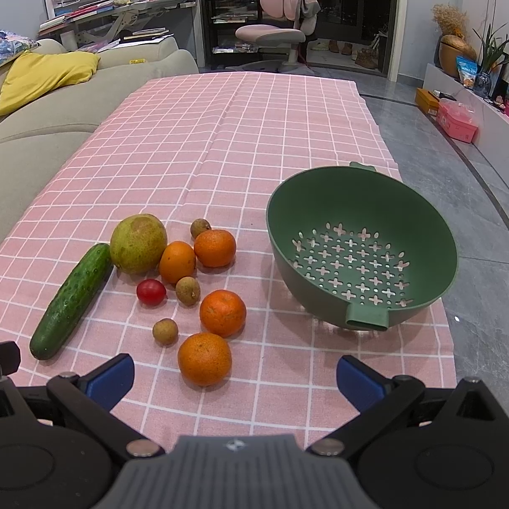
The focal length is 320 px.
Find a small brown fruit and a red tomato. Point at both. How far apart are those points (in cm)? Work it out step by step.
Small brown fruit: pixel (188, 290), depth ≈ 31.0 cm
Red tomato: pixel (151, 292), depth ≈ 31.1 cm
Offset across the image ≈ 3.9 cm
Depth offset = 31.1 − 31.0 = 0.1 cm
Distance = √(offset across the image² + depth offset²) = √(3.9² + 0.1²) = 3.9 cm
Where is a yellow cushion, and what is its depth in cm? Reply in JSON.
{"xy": [34, 74], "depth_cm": 88.7}
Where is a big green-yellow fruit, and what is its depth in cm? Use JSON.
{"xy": [139, 241], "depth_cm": 31.1}
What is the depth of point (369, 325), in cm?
21.4
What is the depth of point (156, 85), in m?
0.823
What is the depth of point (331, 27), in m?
2.665
